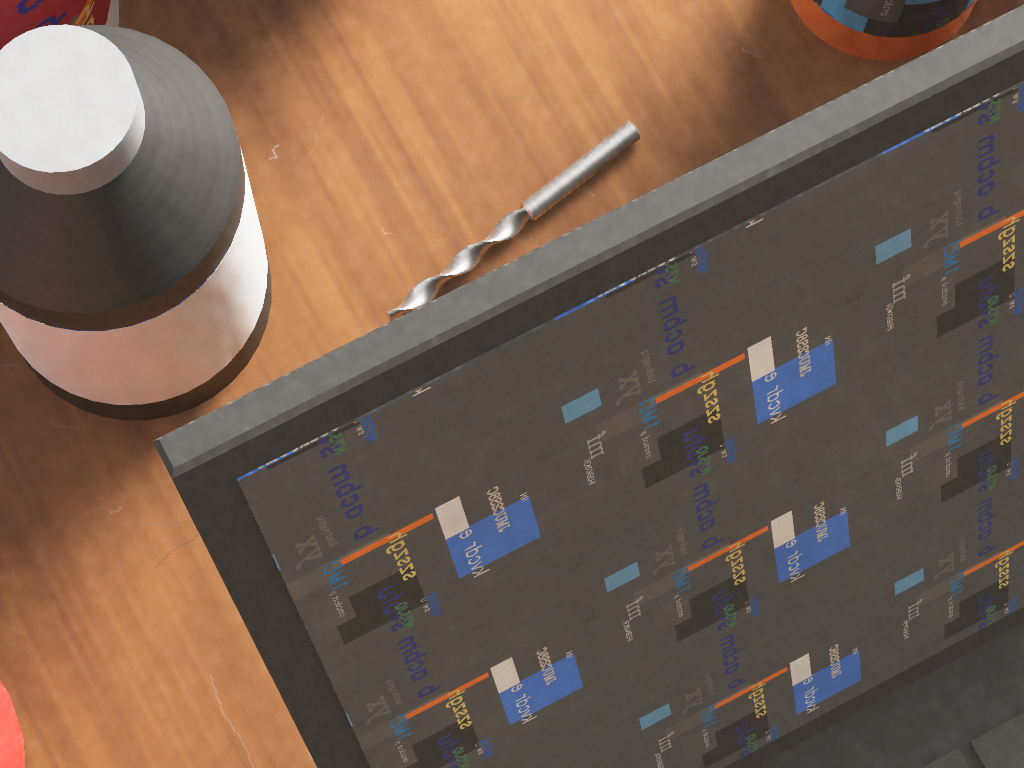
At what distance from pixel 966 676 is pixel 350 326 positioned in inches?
6.46

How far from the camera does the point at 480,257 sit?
627 mm

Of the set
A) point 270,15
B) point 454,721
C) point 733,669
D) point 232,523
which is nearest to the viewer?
point 232,523

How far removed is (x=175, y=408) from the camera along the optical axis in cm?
61.4

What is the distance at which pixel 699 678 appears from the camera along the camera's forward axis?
0.541 m

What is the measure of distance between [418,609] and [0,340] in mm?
193

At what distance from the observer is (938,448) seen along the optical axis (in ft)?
1.687

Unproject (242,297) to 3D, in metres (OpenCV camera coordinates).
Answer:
(-0.059, -0.019, 0.583)

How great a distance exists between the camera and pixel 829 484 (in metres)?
0.504

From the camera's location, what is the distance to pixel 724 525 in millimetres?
497

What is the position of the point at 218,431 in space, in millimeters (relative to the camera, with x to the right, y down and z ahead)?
(-45, 7, 409)

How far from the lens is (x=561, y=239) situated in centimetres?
41.9

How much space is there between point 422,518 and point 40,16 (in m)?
0.195

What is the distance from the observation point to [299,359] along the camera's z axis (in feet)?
2.043

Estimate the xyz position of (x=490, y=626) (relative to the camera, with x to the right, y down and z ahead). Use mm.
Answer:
(-4, 44, 485)

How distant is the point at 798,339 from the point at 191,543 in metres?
0.200

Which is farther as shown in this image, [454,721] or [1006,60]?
[454,721]

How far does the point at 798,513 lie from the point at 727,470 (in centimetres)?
3.1

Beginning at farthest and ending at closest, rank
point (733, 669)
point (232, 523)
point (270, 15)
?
1. point (270, 15)
2. point (733, 669)
3. point (232, 523)

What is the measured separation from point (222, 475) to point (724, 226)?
89mm

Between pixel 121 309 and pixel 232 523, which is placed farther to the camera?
pixel 121 309

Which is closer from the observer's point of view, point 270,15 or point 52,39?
point 52,39

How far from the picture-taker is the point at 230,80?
640 millimetres
